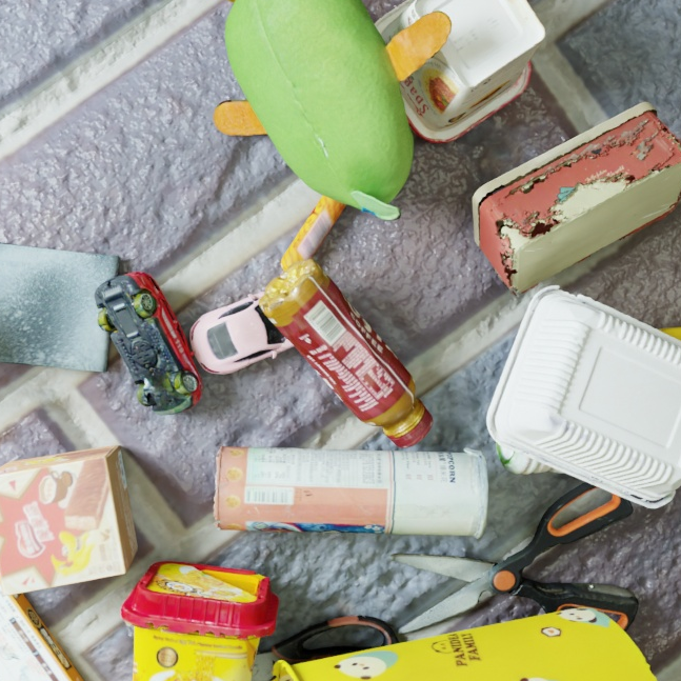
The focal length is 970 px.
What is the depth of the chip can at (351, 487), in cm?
78.1
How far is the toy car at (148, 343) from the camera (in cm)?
77.3
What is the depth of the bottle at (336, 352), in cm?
77.5
